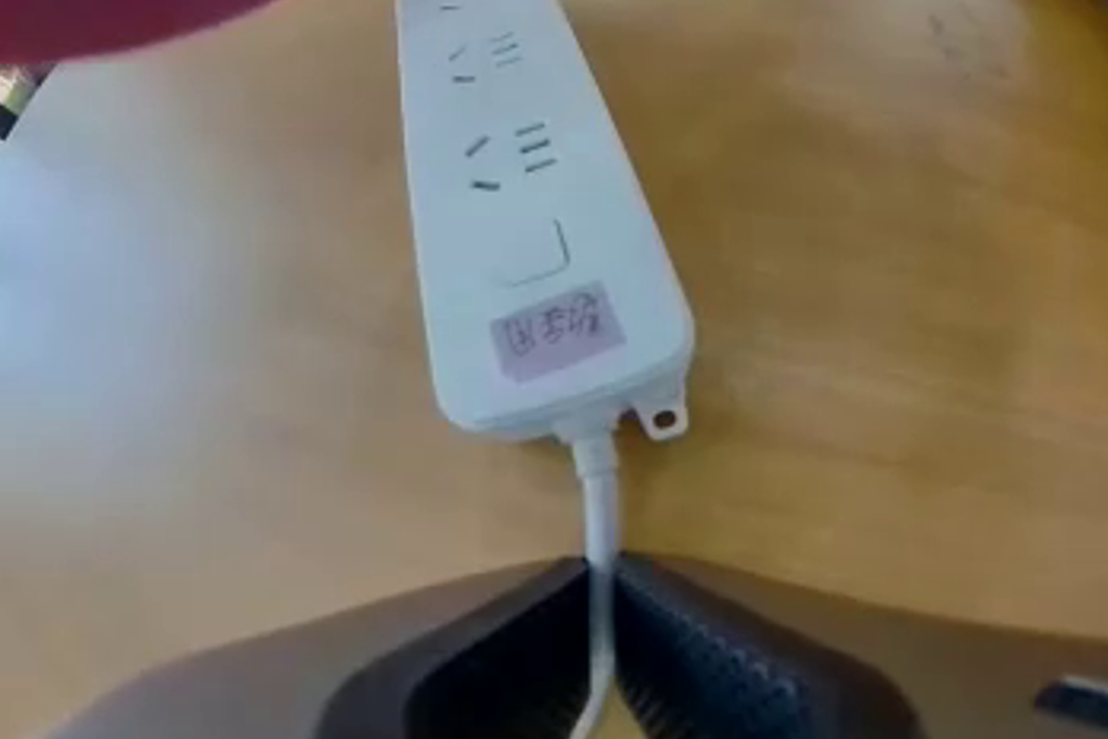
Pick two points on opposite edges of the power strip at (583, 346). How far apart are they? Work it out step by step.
Real size ≈ 5.3 cm
Endpoints: (434, 394), (688, 313)
Size in pixels = √((688 − 434)² + (394 − 313)²) = 267 px
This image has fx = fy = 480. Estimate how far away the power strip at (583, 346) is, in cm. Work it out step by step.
Depth = focal length × real size / size in pixels = 480 × 5.3 / 267 = 9.5 cm
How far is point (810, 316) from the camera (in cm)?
11.5
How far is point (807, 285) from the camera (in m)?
0.118
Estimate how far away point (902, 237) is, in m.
0.119
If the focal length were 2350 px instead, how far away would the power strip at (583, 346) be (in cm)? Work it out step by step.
Depth = focal length × real size / size in pixels = 2350 × 5.3 / 267 = 46.6 cm
